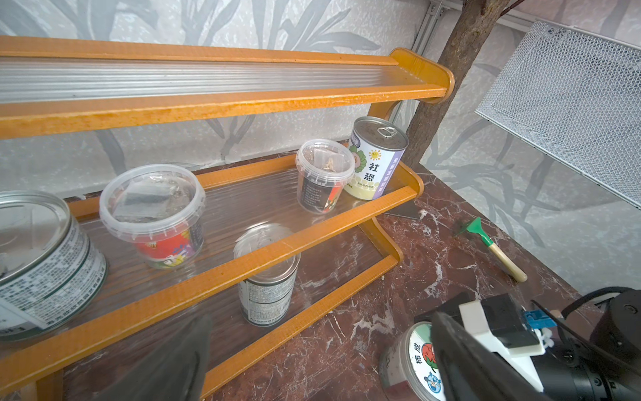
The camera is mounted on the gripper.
**Would the purple-banded tin go between two walls 0.2m apart?
A: Yes B: No**
A

**Say the depth of the purple-banded tin.
A: 0.604m B: 0.284m**
B

